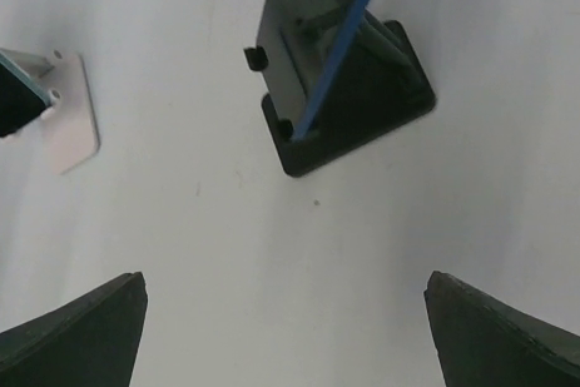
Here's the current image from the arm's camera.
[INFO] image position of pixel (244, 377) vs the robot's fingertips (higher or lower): lower
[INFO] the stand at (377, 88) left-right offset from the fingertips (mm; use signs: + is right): +60
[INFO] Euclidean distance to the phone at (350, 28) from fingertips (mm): 115
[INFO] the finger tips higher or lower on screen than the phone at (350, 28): lower
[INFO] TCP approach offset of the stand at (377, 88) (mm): 196
